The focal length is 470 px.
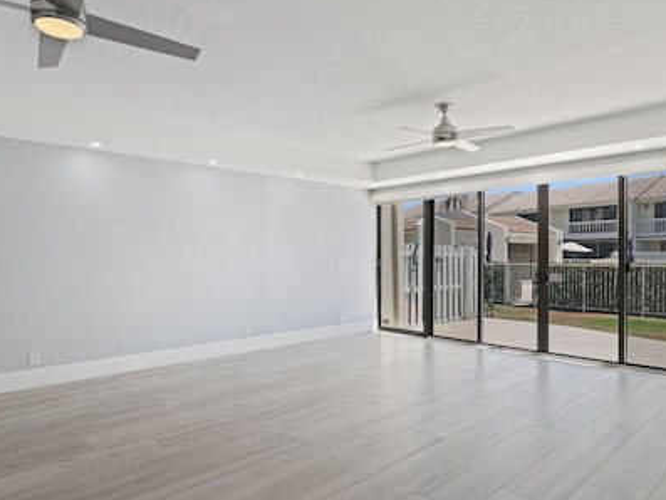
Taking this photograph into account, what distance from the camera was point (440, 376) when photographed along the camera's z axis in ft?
16.3

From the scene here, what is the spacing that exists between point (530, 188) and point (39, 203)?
5.63 meters

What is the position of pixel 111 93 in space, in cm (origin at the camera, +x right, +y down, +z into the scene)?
(-188, -133, 407)

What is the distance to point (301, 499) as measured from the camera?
2.52 metres

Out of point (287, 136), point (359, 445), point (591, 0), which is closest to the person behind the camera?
point (591, 0)

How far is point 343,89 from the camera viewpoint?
3.89m

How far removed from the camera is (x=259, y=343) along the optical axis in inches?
253

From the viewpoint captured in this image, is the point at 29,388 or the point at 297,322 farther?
the point at 297,322

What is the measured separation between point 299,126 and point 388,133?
3.28 ft

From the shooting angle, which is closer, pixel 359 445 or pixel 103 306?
pixel 359 445

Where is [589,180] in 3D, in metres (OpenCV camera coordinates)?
(3.03, -0.82, 5.53)

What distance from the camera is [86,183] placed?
16.6 feet

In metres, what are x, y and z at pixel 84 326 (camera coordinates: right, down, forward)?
(-2.61, 0.81, 5.02)

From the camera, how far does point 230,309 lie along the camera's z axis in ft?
20.3

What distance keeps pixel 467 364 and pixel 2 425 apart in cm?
447

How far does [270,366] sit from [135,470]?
2650 millimetres

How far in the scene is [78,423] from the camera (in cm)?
369

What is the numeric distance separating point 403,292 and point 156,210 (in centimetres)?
422

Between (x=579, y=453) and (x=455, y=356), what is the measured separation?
2.86 metres

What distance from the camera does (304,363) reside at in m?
5.64

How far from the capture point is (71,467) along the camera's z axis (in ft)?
9.61

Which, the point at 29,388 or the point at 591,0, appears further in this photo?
the point at 29,388

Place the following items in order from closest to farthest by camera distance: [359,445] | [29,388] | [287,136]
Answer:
1. [359,445]
2. [29,388]
3. [287,136]
